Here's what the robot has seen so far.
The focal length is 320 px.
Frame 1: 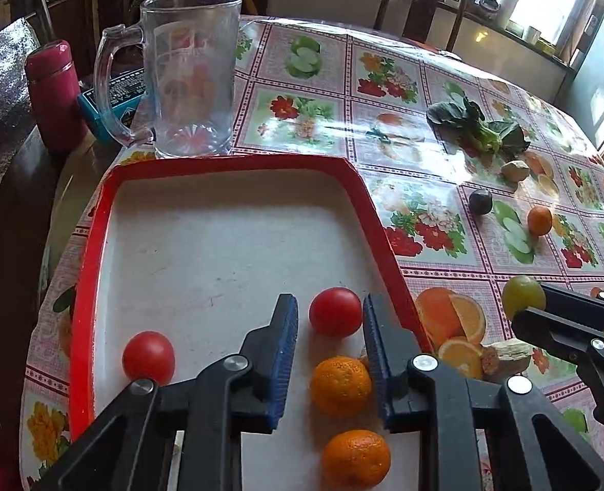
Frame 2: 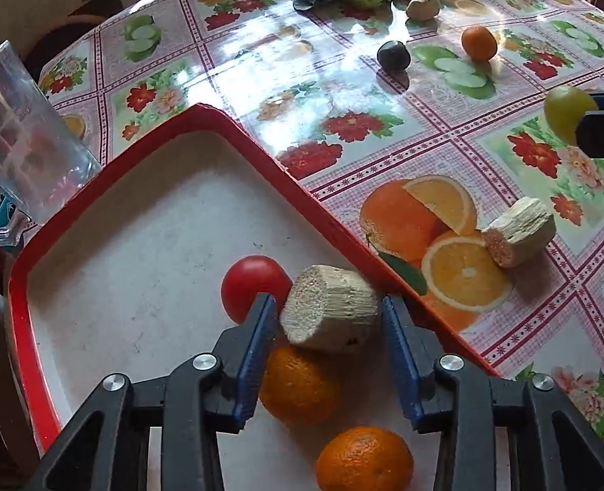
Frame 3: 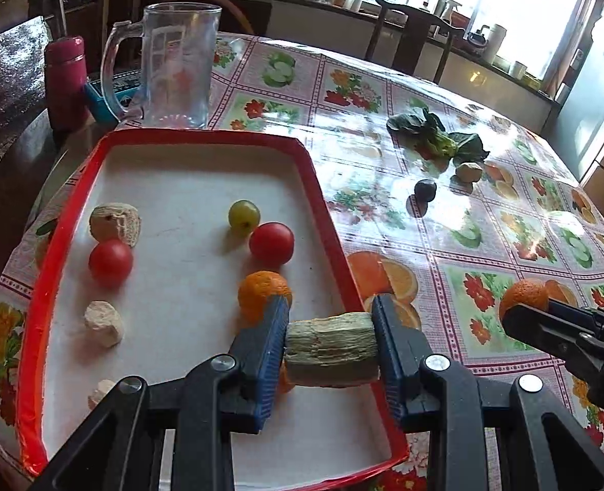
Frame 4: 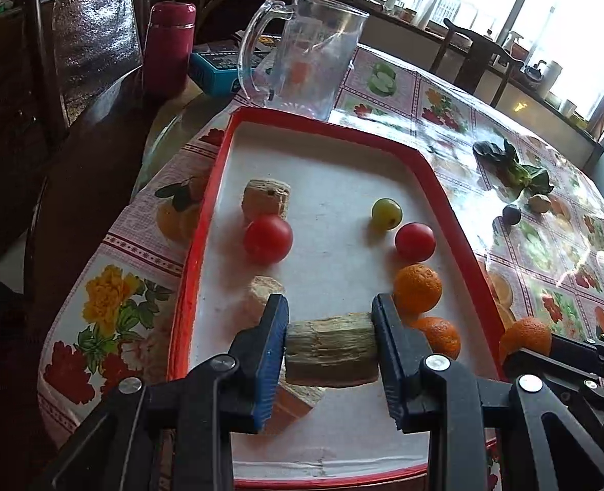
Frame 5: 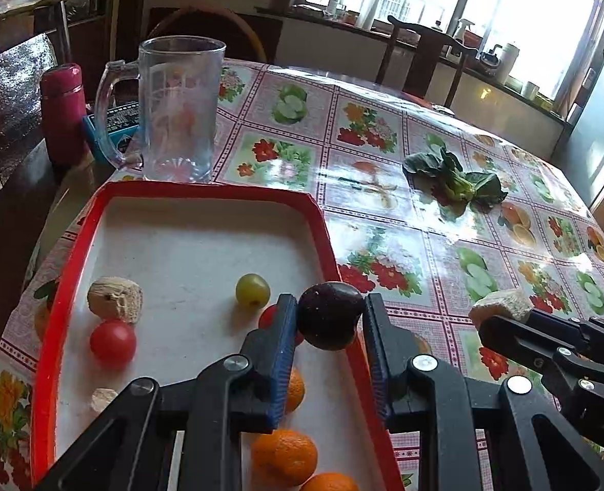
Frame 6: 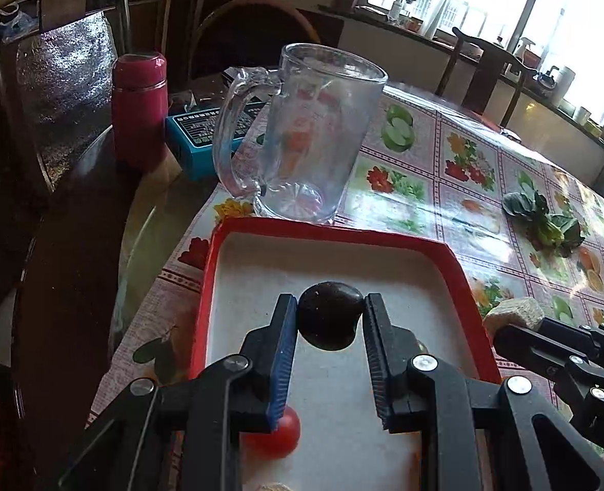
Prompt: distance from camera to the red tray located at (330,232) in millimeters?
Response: 255 millimetres

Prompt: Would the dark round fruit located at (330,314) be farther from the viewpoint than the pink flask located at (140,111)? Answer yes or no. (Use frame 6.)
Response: no

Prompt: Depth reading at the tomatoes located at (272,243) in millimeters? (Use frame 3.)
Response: 220 millimetres

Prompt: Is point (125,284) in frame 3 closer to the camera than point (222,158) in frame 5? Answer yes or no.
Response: yes

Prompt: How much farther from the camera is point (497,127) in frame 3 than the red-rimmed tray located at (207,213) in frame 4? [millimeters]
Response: 336 millimetres

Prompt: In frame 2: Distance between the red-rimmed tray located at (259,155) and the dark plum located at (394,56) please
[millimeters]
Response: 139 millimetres

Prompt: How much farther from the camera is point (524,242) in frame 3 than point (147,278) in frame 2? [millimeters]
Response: 164 millimetres

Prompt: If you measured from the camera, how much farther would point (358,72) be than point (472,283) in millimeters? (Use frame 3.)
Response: 214 millimetres

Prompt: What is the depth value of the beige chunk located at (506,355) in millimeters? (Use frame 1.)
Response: 179 millimetres

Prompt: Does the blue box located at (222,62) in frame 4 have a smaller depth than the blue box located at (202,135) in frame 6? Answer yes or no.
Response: no

